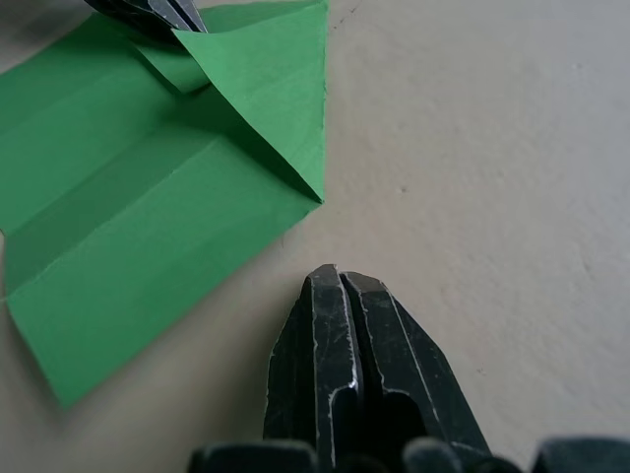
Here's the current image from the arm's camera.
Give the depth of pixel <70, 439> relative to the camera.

10 centimeters

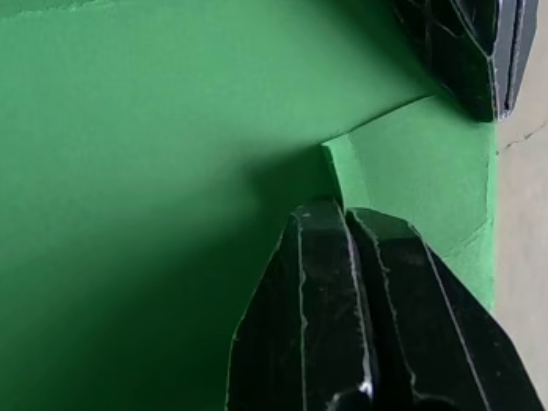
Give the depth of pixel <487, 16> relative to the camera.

11 centimeters

